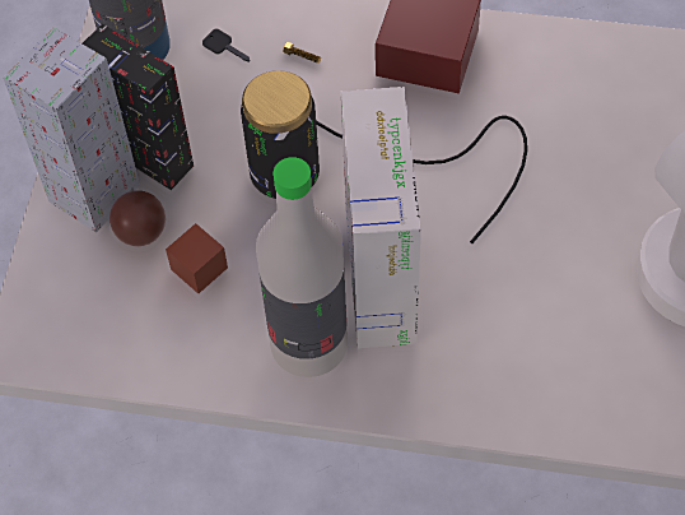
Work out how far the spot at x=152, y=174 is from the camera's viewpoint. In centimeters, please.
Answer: 153
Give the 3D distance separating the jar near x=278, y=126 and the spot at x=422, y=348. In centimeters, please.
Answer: 26
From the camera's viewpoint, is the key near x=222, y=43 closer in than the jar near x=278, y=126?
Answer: no
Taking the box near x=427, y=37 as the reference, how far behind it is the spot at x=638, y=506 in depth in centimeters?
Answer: 54
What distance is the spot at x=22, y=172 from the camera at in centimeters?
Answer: 240
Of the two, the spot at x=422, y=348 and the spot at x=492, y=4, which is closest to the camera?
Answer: spot at x=422, y=348
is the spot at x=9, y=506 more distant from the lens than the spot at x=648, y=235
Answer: yes
